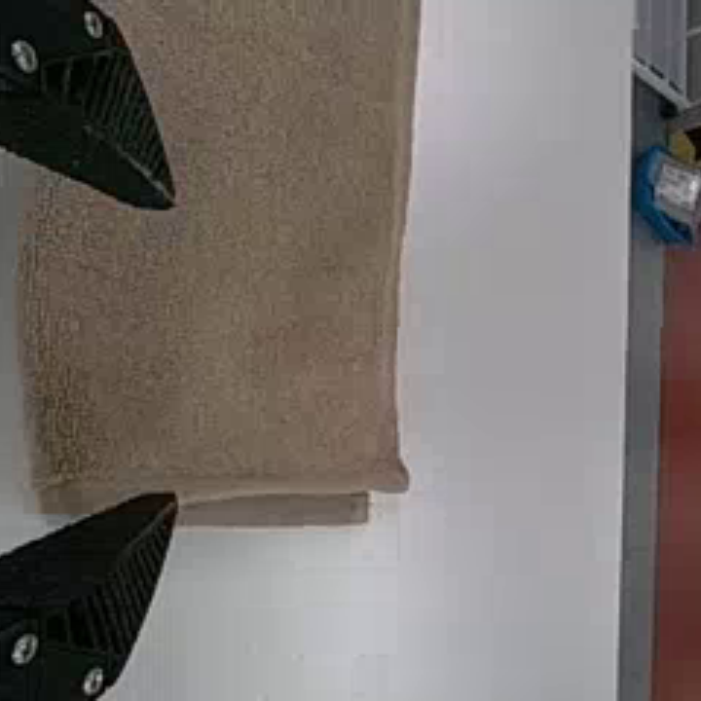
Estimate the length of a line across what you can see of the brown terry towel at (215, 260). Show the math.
True size ~ 16.5 cm
Edge pixels: (21, 256), (398, 264)
Size in the image = sqrt((398 - 21)**2 + (264 - 256)**2) = 377 px
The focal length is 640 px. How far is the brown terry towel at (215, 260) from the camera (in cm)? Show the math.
Distance = focal length * true size / size in the image = 640 * 16.5 / 377 = 28.0 cm
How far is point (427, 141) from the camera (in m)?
0.350
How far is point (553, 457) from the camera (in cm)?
40.8
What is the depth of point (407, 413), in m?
0.333
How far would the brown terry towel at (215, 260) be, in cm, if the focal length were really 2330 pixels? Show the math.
Distance = focal length * true size / size in the image = 2330 * 16.5 / 377 = 102.0 cm
